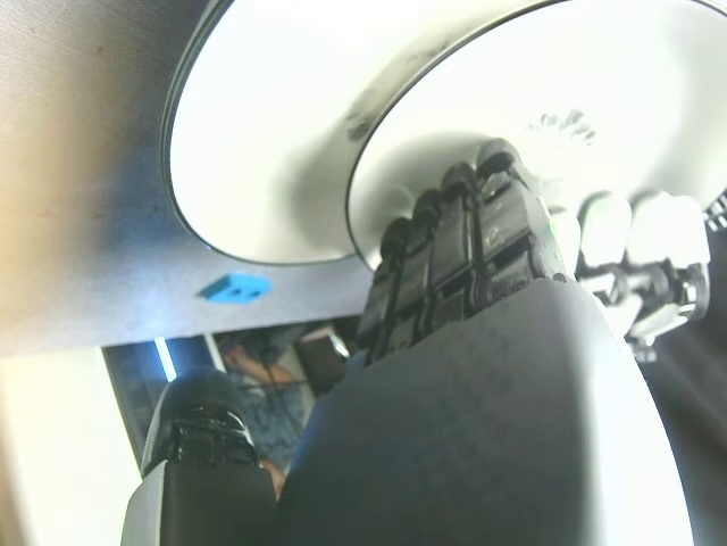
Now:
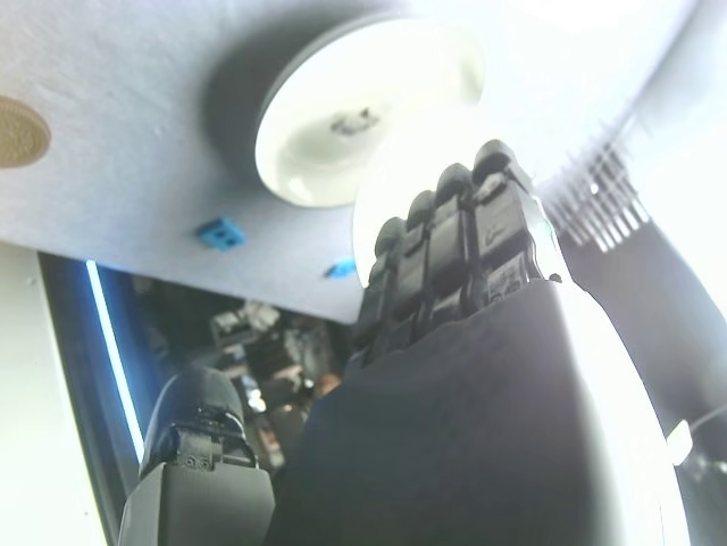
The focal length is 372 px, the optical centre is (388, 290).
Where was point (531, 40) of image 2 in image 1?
out of view
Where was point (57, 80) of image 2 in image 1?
out of view
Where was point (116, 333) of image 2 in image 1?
[174, 359]
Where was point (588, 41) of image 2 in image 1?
out of view
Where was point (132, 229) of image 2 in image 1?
[109, 313]
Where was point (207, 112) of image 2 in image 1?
[121, 163]
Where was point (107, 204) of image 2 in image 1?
[49, 304]
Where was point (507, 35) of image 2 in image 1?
out of view
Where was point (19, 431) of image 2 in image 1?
[81, 489]
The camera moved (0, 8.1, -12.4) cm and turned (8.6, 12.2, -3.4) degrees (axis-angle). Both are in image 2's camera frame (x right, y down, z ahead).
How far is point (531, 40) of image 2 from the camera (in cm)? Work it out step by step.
In image 1: out of view, so can't triangulate
Estimated depth ~ 31.3 cm
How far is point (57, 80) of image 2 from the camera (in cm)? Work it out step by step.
In image 1: out of view, so can't triangulate
Estimated depth ~ 17.7 cm
